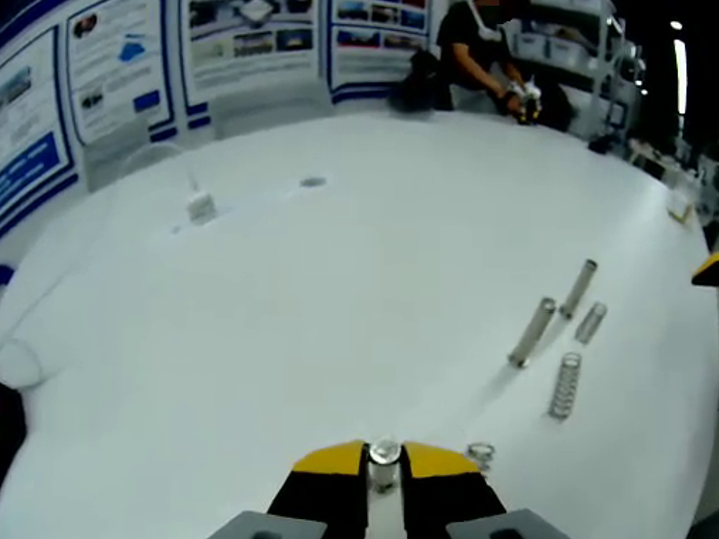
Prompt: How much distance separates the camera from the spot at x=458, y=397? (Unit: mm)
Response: 169 millimetres

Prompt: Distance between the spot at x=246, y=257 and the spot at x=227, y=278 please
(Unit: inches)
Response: 1.4 inches

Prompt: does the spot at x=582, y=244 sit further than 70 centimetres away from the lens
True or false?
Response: false

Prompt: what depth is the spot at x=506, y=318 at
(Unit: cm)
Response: 22.1 centimetres

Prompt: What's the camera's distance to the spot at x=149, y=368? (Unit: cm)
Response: 18.5 centimetres

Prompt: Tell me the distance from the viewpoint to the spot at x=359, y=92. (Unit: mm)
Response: 2095 millimetres

